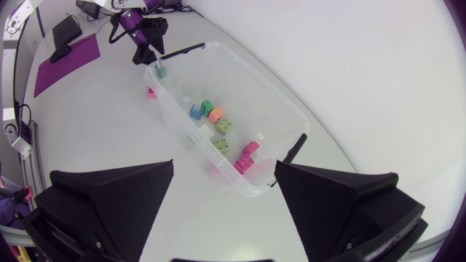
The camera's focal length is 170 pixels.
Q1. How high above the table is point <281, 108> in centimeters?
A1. 15.8cm

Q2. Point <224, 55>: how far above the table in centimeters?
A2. 16.4cm

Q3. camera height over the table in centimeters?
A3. 37.8cm

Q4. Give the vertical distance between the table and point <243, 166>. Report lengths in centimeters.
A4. 2.3cm

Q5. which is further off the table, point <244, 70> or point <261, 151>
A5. point <244, 70>

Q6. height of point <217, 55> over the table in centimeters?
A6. 15.4cm

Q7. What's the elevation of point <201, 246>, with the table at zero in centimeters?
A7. 0.0cm

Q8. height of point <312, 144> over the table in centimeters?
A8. 0.0cm

